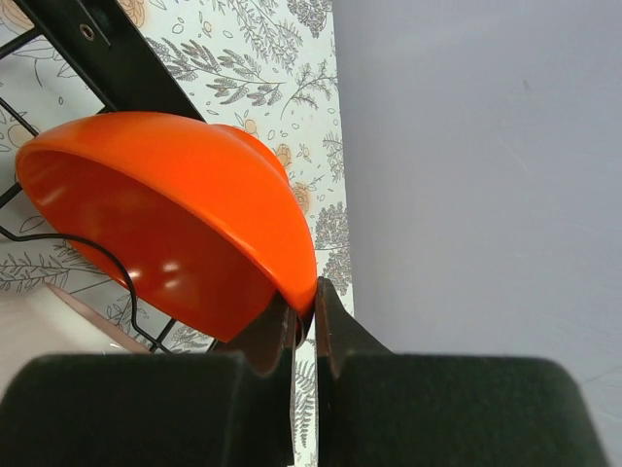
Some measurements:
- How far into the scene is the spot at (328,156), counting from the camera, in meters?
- 0.35 m.
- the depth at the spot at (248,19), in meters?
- 0.27 m.
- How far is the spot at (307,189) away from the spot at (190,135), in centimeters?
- 22 cm.
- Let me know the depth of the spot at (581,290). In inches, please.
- 12 in.
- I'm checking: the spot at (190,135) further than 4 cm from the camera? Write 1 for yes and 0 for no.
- 1
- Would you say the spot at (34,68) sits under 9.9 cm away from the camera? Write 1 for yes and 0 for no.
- 0
